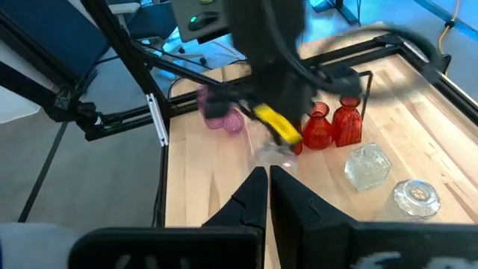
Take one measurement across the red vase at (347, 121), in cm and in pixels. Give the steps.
Actual size ≈ 5.5 cm
Edge pixels: (332, 121), (361, 121)
Apparent size = 361 - 332 = 29 px
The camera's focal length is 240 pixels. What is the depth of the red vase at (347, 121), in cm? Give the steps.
Distance from the camera = focal length × actual size / apparent size = 240 × 5.5 / 29 = 45.5 cm
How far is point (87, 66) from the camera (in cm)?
283.4
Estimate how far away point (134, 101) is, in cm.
226.5
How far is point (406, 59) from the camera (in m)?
0.690
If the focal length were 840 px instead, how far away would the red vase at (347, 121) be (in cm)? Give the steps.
Distance from the camera = focal length × actual size / apparent size = 840 × 5.5 / 29 = 159.3 cm
